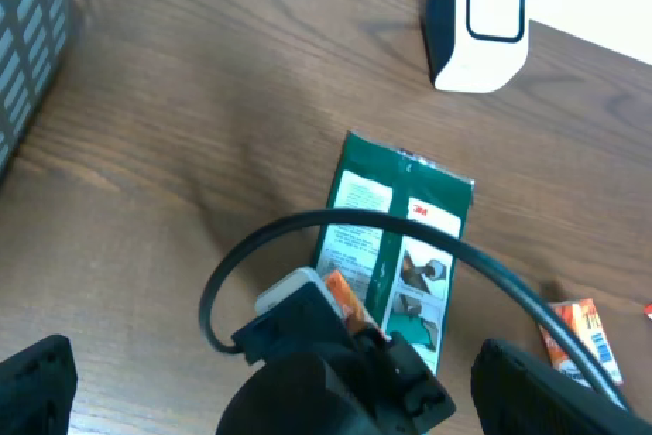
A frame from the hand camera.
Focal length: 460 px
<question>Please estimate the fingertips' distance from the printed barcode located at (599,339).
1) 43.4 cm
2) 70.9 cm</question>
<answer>1</answer>
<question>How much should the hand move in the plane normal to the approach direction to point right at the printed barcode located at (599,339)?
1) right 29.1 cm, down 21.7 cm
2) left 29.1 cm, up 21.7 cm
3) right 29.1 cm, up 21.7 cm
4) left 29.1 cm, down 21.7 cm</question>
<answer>1</answer>
